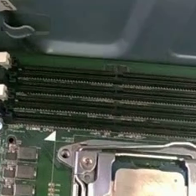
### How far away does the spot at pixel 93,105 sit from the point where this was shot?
~20.0 cm.

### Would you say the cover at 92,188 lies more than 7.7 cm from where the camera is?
Yep.

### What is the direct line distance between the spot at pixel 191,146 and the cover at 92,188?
~6.3 cm.

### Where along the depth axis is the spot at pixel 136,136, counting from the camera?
~19.8 cm.

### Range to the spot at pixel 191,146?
~19.9 cm.

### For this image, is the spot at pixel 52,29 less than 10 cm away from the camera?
Nope.

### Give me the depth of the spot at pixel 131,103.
~20.5 cm.

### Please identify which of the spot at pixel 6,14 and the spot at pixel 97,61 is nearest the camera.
The spot at pixel 6,14.

